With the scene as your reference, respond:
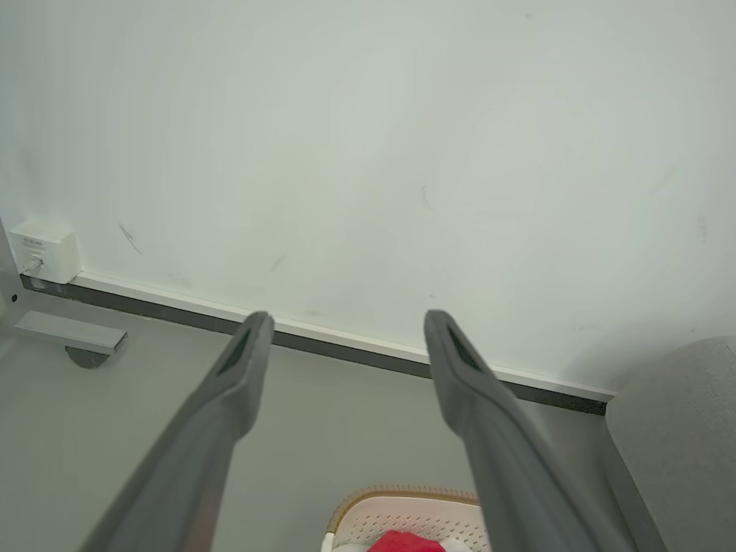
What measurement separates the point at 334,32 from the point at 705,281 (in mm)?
711

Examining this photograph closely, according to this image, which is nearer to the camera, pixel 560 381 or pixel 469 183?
pixel 469 183

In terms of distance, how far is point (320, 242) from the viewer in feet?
2.083

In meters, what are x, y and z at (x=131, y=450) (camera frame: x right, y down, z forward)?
(-0.350, 0.258, 0.510)

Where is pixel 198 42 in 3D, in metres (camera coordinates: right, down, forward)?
(-0.222, -0.309, 0.482)

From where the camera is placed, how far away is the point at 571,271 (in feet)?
2.140

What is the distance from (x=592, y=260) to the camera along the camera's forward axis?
64.0 centimetres

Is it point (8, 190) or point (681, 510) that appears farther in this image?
point (8, 190)

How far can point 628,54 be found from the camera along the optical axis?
0.485 metres

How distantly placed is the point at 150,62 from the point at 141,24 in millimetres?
44

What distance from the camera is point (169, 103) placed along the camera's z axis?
0.522 meters

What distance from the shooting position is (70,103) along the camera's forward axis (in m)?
0.520

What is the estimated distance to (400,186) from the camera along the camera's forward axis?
58.2 cm

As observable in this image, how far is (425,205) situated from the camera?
0.595m

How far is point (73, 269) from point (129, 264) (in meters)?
0.104

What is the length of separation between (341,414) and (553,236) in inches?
18.38

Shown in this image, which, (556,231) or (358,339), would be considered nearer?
(556,231)

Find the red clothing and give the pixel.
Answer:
(406, 543)
